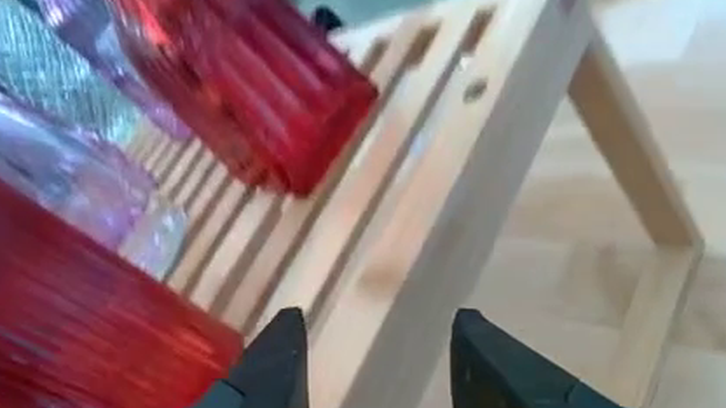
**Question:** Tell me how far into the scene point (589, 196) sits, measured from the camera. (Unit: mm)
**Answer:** 345 mm

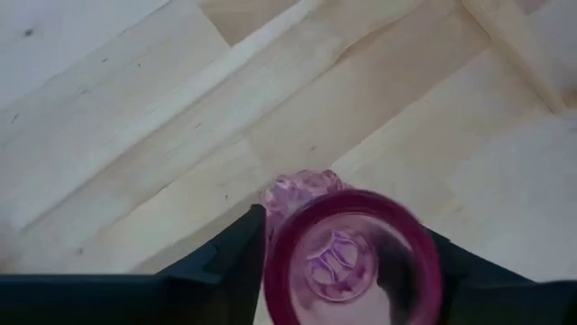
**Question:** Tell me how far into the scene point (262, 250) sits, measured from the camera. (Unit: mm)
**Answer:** 88 mm

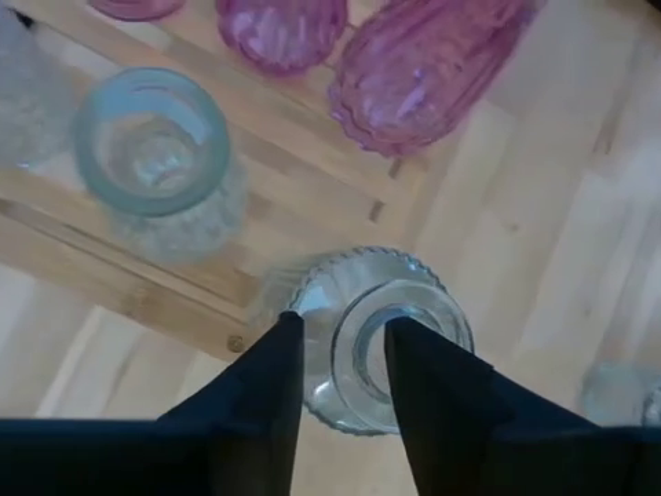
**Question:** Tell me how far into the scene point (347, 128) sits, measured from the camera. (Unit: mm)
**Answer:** 229 mm

